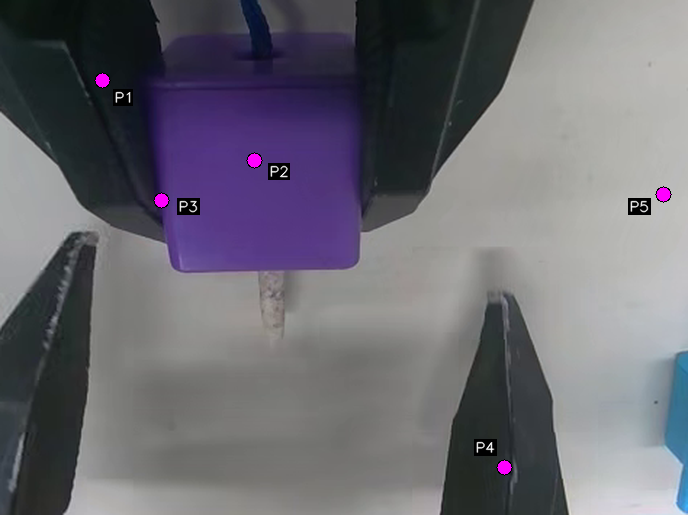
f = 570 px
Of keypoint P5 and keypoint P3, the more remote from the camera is keypoint P5.
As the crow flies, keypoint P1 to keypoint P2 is 2 centimetres.
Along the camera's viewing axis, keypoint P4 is 9 centimetres out.
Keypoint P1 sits 6 centimetres from the camera.
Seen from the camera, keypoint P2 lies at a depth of 8 centimetres.
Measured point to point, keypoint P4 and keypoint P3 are 7 centimetres apart.
